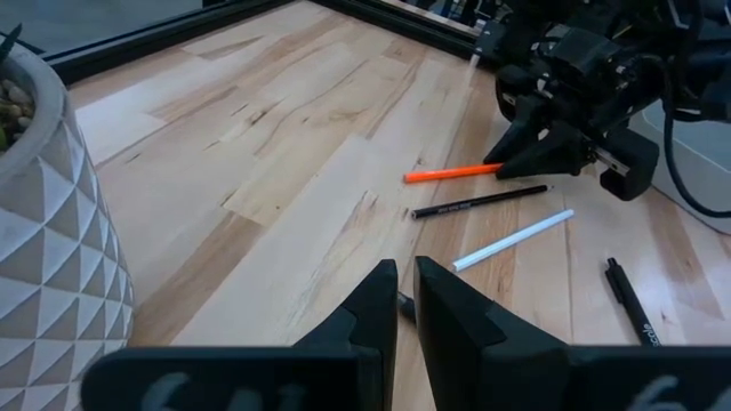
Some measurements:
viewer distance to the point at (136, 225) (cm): 23
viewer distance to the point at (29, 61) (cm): 12
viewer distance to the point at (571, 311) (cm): 27
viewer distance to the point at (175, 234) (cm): 24
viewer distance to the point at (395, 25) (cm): 61
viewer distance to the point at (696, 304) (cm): 30
